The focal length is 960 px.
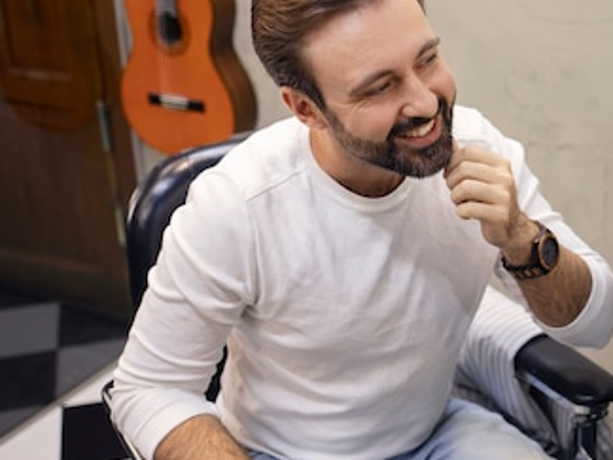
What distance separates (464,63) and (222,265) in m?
1.11

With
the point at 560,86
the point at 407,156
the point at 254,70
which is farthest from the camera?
the point at 254,70

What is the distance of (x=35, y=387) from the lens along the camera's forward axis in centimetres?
284

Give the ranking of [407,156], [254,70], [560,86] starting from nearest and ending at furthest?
[407,156] < [560,86] < [254,70]

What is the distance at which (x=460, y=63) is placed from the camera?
7.25 ft

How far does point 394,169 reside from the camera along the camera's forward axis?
1249mm

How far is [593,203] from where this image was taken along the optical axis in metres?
2.11

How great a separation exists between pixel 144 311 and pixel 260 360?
18cm

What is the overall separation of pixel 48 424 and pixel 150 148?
2.79ft

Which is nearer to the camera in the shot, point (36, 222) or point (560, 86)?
point (560, 86)

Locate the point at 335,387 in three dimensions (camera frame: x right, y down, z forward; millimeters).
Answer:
(42, 223, 1372)

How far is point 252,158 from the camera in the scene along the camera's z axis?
1362mm

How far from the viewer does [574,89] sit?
2044mm

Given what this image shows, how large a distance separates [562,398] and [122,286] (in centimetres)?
202

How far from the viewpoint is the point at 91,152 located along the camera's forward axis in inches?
118

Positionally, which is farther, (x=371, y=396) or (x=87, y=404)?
(x=87, y=404)

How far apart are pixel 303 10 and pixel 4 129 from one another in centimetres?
178

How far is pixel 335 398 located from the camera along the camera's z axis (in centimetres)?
137

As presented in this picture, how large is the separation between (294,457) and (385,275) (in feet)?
0.99

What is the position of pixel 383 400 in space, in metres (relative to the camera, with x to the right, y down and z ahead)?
(0.11, 0.25, 1.38)

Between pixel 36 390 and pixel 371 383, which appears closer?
pixel 371 383

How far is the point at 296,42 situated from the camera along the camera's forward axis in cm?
124

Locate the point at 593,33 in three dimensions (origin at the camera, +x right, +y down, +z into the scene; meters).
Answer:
(0.60, -0.41, 1.97)
